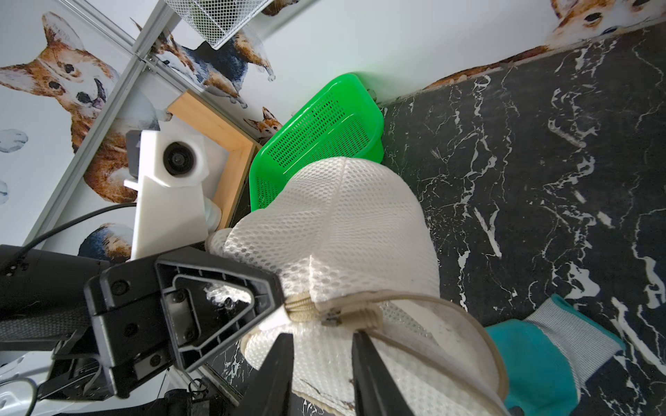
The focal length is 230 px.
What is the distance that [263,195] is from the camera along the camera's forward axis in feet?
2.128

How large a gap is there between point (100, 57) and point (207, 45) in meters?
0.295

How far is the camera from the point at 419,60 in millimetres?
504

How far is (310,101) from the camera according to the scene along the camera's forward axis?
0.618m

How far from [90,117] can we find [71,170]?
140 millimetres

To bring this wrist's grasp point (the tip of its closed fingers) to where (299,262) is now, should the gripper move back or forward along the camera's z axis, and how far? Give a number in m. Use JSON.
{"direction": "forward", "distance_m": 0.023}

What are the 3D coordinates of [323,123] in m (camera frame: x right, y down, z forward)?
(-0.001, -0.230, 0.659)

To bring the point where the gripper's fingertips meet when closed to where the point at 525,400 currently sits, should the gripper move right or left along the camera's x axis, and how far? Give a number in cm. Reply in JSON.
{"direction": "right", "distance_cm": 23.5}

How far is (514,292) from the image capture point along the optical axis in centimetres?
31.8

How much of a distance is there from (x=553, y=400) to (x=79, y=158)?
982 mm

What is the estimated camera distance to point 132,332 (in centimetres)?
13.4

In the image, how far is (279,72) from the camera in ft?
2.080

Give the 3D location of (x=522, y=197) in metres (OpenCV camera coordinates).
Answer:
(0.302, -0.019, 0.351)

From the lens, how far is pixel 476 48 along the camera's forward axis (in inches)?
17.91

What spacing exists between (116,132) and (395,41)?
757 mm

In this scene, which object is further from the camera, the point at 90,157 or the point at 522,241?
the point at 90,157

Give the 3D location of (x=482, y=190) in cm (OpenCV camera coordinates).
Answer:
(26.6, -3.2, 38.8)

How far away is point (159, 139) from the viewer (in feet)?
0.510

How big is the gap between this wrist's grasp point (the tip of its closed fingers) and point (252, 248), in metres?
0.063

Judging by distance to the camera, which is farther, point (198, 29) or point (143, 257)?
point (198, 29)

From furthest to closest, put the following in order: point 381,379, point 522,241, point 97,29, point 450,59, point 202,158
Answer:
1. point 97,29
2. point 450,59
3. point 522,241
4. point 202,158
5. point 381,379

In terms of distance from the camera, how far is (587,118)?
340 mm

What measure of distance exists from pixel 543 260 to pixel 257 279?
1.263 ft

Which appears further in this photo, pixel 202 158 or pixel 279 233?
pixel 202 158

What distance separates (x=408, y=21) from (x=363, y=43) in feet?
0.320

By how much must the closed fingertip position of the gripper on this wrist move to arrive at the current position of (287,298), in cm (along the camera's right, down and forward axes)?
(-1.8, -1.1, 2.0)

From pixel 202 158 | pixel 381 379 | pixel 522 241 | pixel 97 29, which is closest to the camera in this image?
pixel 381 379
